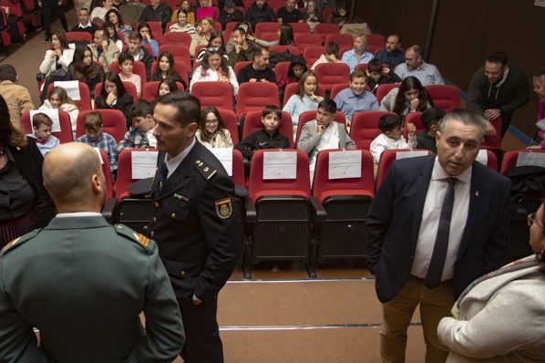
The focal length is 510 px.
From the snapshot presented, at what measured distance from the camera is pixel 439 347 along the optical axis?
249cm

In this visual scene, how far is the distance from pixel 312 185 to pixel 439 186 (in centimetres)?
201

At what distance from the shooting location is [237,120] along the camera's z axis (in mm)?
5242

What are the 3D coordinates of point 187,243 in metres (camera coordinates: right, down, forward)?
(-0.37, 0.27, 2.15)

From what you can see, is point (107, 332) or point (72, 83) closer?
point (107, 332)

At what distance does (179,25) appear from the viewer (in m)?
8.46

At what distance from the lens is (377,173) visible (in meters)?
4.32

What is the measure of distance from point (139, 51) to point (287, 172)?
3.72m

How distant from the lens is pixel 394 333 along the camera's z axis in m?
2.68

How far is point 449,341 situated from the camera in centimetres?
185

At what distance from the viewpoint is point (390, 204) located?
8.00ft

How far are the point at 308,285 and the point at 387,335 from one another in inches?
46.8

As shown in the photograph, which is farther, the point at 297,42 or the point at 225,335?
the point at 297,42

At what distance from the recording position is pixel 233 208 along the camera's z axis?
2114 millimetres

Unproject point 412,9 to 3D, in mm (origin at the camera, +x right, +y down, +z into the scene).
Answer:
(2790, -3490, 11095)

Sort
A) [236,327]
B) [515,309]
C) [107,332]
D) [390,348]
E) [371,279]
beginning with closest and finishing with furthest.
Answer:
[107,332]
[515,309]
[390,348]
[236,327]
[371,279]

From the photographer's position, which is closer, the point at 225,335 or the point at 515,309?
the point at 515,309

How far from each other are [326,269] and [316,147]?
1140 millimetres

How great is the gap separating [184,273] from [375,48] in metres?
7.23

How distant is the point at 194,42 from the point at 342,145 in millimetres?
4013

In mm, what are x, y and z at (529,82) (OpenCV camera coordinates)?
(3338, -1283, 7317)

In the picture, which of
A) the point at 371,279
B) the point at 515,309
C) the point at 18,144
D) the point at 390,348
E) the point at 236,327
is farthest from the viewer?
the point at 371,279

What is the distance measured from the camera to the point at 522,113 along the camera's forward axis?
722cm
